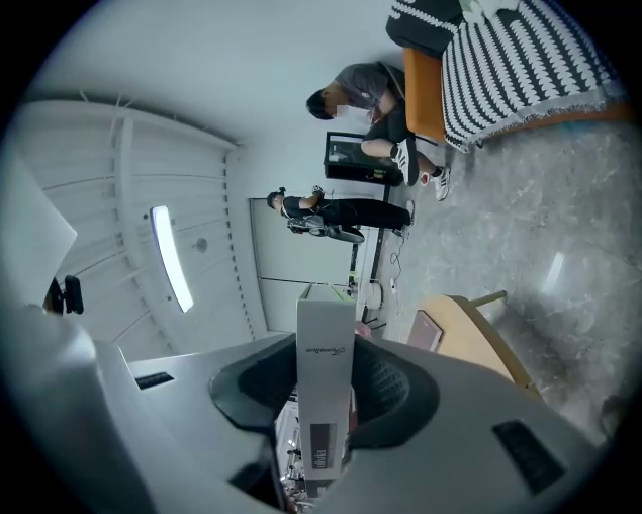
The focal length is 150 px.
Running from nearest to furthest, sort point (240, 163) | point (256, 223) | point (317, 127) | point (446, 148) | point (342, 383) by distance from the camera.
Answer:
1. point (342, 383)
2. point (446, 148)
3. point (317, 127)
4. point (240, 163)
5. point (256, 223)

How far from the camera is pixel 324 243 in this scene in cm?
317.9

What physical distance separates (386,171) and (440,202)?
37.87 inches

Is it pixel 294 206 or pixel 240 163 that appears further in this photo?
pixel 240 163

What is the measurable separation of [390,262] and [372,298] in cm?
70.7

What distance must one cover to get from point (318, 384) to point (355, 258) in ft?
10.605

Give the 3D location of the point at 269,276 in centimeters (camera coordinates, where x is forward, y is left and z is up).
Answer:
(358.0, 124.5, -47.5)

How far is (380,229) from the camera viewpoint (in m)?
2.747

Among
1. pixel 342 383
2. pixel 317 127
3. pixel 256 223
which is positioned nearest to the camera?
pixel 342 383

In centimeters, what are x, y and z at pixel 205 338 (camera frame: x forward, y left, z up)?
(218.7, 207.8, -145.5)

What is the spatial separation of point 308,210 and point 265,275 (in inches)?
96.84

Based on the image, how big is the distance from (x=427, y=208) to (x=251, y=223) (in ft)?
10.237

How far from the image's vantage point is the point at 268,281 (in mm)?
3633

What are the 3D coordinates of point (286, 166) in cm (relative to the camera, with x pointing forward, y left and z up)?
(248.3, 62.1, 162.1)

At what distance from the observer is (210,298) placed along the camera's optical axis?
2419mm

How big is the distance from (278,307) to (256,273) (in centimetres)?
110.2

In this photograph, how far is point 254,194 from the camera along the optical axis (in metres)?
2.734

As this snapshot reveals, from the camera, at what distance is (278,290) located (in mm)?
3694

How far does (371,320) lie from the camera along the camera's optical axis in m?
2.850

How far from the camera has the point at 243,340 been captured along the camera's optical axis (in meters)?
3.462

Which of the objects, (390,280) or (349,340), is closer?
(349,340)

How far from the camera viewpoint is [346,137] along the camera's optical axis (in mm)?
1582

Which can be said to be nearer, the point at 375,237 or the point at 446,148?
the point at 446,148
